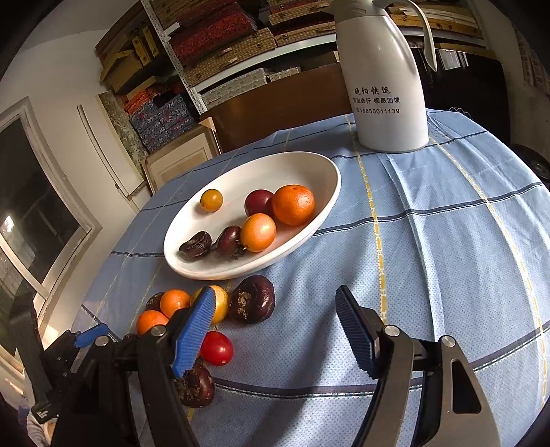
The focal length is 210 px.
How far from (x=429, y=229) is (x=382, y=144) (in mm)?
192

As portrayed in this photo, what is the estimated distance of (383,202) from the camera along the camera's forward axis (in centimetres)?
22.5

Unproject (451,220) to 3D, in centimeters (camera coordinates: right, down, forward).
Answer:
(18.3, -1.4, 16.6)

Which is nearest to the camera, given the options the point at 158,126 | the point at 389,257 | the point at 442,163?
the point at 389,257

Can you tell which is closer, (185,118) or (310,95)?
(310,95)

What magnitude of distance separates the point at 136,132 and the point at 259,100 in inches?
40.31

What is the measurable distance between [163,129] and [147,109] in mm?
217

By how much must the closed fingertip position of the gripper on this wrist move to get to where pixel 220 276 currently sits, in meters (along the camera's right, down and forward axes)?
(-0.052, 0.002, 0.055)

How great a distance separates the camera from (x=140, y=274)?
0.312 meters

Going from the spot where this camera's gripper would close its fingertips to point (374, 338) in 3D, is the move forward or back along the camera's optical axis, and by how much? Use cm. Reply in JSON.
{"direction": "back", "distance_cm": 6.0}

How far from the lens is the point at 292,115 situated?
0.989 m

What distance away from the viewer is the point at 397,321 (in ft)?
0.430

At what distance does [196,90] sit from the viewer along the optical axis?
0.964 m

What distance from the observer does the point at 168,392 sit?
43 mm

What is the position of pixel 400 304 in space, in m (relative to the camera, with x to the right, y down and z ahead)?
(0.097, 0.055, 0.139)

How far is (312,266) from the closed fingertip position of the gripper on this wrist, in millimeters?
78

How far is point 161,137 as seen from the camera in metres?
1.247

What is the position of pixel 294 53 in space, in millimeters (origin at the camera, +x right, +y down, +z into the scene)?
(94, -982, 834)

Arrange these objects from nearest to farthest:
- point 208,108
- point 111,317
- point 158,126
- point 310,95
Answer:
point 111,317 → point 310,95 → point 208,108 → point 158,126

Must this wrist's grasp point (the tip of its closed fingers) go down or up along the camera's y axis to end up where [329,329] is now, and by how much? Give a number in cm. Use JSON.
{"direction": "down", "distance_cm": 3.8}

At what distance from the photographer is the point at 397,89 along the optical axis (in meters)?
0.218

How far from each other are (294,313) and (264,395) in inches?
2.96

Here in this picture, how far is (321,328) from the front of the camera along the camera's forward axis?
0.153 meters

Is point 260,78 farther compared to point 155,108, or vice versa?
point 155,108

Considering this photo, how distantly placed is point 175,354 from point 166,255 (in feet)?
0.681

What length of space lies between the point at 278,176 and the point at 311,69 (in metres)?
0.887

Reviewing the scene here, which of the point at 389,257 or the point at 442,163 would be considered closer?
the point at 389,257
